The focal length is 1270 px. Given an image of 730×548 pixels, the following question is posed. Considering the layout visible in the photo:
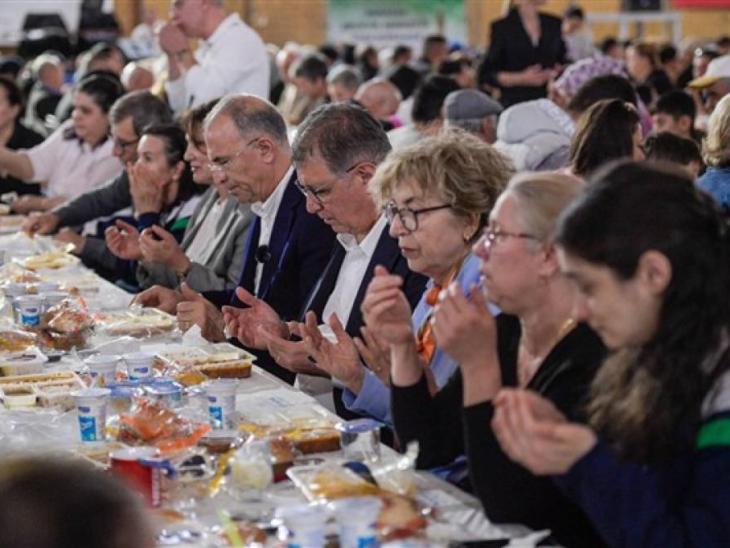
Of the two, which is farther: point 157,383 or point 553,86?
point 553,86

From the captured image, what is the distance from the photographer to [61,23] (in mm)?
15088

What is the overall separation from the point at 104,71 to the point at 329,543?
21.1ft

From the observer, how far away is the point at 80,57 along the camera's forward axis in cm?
1354

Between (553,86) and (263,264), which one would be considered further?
(553,86)

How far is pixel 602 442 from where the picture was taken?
1.91 metres

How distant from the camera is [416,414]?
2.38m

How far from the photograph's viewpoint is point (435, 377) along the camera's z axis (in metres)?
2.72

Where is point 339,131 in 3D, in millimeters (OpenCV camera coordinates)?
(-70, -391, 3464)

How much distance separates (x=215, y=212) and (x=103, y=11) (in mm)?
10948

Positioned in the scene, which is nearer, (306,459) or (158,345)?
(306,459)

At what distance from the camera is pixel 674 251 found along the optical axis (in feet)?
6.07

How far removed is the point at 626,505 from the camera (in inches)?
74.0

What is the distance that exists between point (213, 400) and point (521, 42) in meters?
6.02

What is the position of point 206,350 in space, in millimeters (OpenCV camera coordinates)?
(-424, 204, 3378)

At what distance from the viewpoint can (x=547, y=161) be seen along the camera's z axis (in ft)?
17.4

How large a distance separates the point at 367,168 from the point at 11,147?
4.68 metres

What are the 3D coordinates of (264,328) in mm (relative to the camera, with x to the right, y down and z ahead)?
(-274, 148, 3460)

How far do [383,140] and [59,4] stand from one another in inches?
499

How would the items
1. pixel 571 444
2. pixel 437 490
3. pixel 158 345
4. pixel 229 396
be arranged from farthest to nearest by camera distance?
pixel 158 345 → pixel 229 396 → pixel 437 490 → pixel 571 444

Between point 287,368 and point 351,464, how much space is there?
3.75 feet

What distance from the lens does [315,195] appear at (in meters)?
3.44

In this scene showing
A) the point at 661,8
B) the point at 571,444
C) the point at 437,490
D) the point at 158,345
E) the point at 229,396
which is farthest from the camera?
the point at 661,8
